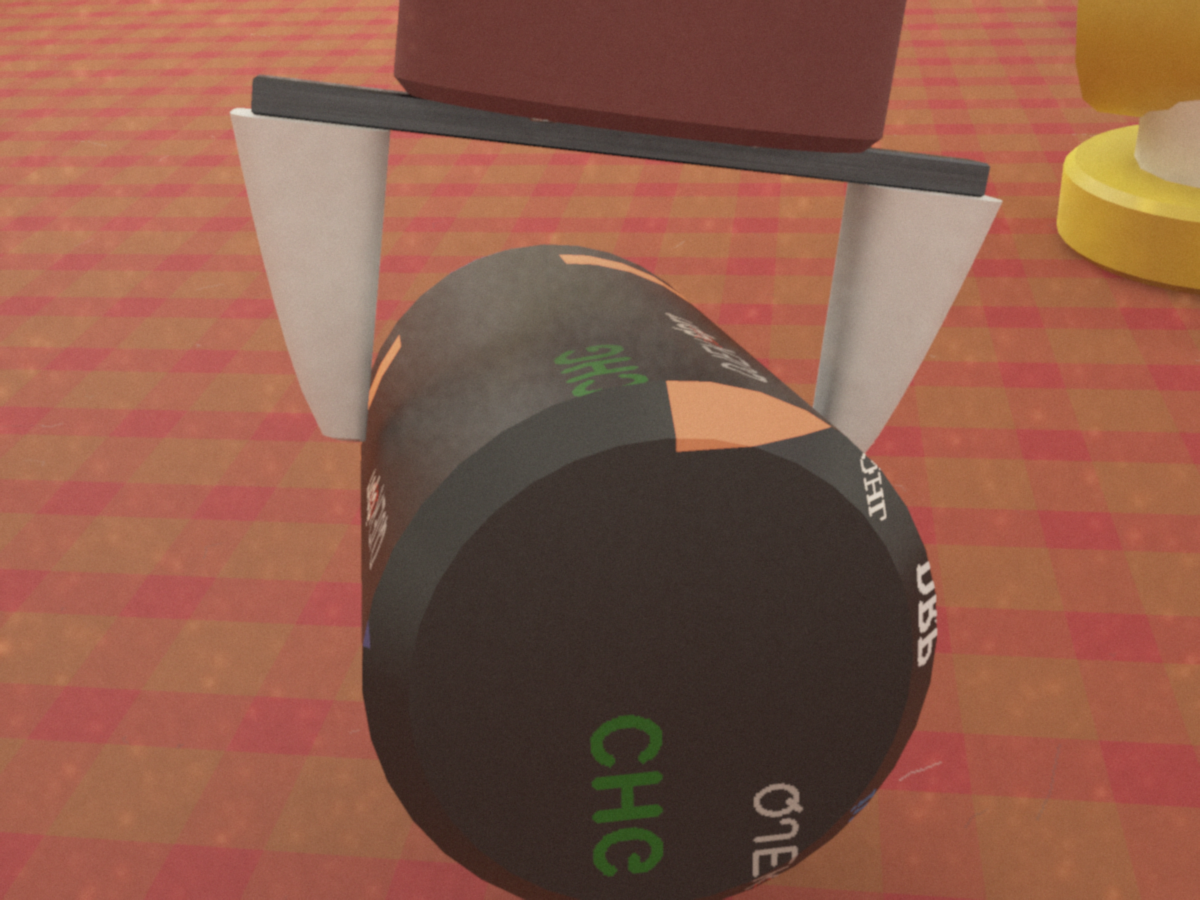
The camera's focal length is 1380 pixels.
Input: Camera distance of the surface at (1181, 212)? Answer in mm.
Output: 539 mm.
Input: What distance is the jar located at (623, 590) from the camera at? Answer in mm.
Output: 181 mm.
Input: What's the distance from my viewpoint to the surface at (728, 754)? Answer in mm.
Output: 191 mm.
Input: Depth to the surface at (427, 530), please. Answer in mm.
Output: 178 mm.
